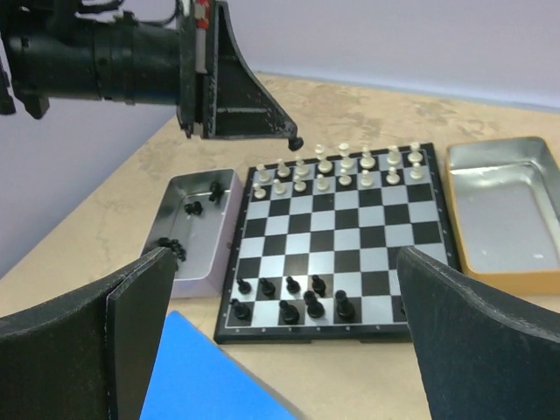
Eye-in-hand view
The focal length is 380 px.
Could you estimate how far the spot at pixel (100, 53) is from the camera?
258 mm
Please verify whether the lens is less than 300 mm from the spot at pixel (403, 273). Return a boolean.
true
Which is at a greater distance from the camera, the spot at pixel (17, 335) or the spot at pixel (376, 206)?
the spot at pixel (376, 206)
So how much further back is the spot at pixel (260, 131) than the spot at pixel (28, 361), then?
261 mm
what is distance between the spot at pixel (403, 273) and the spot at pixel (100, 53)
241 mm
Tell me how far into the scene the spot at pixel (203, 185) sits, measured from the camera.
613 mm
Taking depth into account, what's the distance between the spot at pixel (17, 335) and the spot at pixel (203, 185)?
555 mm
